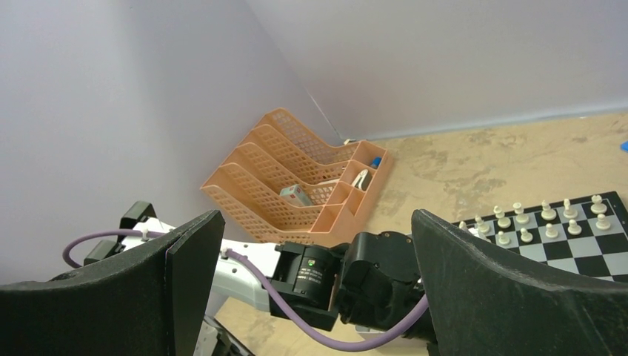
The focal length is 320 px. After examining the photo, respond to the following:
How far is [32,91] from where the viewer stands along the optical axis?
2.139 feet

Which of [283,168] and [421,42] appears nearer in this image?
[421,42]

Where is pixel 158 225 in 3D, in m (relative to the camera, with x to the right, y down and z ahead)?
(-0.191, 0.049, 0.377)

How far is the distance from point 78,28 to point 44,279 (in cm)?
54.6

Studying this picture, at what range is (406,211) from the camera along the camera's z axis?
0.73 metres

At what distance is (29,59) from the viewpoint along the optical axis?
0.65m

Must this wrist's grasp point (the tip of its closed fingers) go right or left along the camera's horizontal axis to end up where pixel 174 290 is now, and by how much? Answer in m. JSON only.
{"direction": "left", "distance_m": 0.043}

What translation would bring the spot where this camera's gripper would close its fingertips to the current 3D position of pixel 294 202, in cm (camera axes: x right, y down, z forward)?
(-6.9, 3.6, 73.1)

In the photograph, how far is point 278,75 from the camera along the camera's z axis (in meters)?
1.03

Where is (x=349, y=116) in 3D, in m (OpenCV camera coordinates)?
(0.098, -0.226, 1.082)

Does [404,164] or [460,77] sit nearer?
[460,77]

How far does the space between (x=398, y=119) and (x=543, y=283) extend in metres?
0.94

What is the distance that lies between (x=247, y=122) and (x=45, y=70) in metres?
0.47

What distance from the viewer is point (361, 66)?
89.5 cm

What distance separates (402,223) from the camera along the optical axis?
71.1 centimetres

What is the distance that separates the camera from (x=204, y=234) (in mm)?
125

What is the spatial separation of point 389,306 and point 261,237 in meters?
0.63

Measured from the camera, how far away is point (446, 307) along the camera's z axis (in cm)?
10.9

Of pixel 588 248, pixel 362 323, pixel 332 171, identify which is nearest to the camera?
pixel 362 323

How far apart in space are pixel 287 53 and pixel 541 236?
849 millimetres

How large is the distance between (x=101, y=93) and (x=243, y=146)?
0.34 m

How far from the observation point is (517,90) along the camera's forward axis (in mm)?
702

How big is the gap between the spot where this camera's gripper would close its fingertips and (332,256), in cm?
22.6

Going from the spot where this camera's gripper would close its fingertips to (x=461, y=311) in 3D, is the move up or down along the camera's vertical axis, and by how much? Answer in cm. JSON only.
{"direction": "down", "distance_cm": 2.4}

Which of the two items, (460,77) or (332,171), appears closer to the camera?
(460,77)

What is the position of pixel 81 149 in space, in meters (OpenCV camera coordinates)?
(-0.531, -0.075, 0.706)

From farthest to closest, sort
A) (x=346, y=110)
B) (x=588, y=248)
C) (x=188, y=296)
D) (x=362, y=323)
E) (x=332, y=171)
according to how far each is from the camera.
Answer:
(x=346, y=110)
(x=332, y=171)
(x=588, y=248)
(x=362, y=323)
(x=188, y=296)
